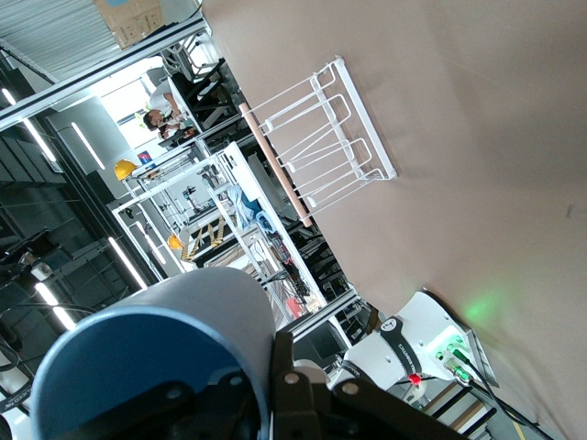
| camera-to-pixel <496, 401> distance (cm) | 74.2 |
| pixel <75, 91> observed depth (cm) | 116.1 |
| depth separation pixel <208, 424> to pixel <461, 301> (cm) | 60.6 |
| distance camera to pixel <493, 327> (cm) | 63.7 |
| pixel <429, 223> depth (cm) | 64.3 |
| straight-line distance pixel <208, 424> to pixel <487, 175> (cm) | 45.9 |
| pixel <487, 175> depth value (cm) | 44.7 |
